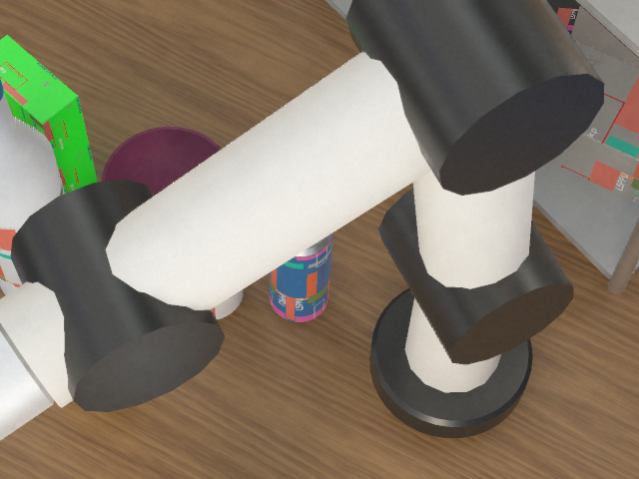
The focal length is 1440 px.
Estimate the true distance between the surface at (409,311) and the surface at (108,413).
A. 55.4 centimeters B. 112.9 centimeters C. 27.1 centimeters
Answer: C
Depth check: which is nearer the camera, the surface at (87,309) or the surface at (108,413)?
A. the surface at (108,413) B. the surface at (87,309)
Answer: B
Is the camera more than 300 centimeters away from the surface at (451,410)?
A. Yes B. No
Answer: B
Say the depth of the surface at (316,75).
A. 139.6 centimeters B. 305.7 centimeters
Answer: A
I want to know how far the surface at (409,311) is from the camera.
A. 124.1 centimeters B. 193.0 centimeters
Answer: A
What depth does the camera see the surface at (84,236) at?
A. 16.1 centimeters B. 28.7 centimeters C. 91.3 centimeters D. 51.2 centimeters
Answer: C
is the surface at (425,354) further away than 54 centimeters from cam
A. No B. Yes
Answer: B
